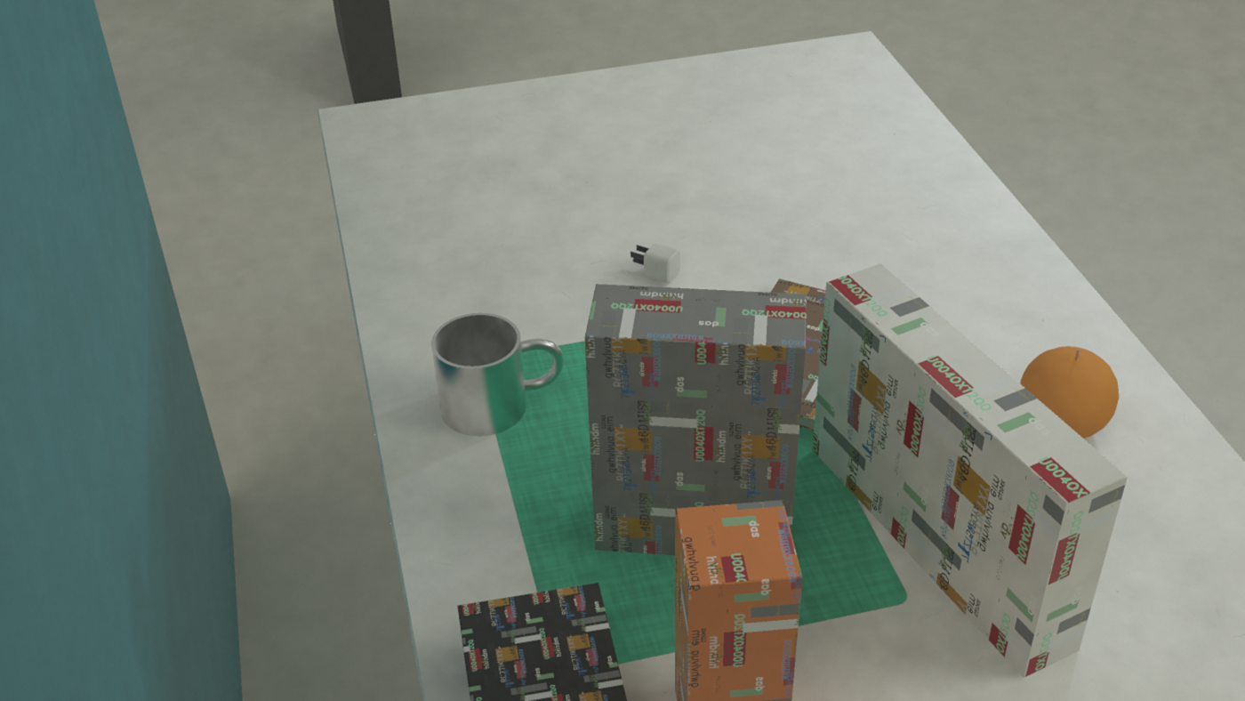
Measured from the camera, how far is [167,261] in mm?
2542

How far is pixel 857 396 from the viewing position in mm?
1132

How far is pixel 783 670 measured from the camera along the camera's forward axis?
93.2 cm

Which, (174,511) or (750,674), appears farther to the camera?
(174,511)

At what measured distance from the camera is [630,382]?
3.386 feet

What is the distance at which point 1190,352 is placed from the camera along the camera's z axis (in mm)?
2283

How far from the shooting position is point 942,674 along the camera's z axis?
1.05 m

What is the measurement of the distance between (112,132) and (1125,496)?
1.09 metres

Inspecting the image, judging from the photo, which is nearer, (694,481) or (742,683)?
(742,683)

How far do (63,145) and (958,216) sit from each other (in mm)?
883

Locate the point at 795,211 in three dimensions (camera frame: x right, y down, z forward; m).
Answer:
(0.185, -0.149, 1.523)

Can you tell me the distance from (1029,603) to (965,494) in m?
0.09

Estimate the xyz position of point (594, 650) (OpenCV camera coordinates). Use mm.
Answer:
(-20, 211, 1005)

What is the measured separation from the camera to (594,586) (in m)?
1.05

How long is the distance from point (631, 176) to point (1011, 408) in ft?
2.24

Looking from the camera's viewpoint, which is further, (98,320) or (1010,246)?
(1010,246)

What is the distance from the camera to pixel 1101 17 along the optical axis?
3202 millimetres

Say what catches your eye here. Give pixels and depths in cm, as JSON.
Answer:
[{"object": "box", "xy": [963, 468], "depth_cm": 102.6}]
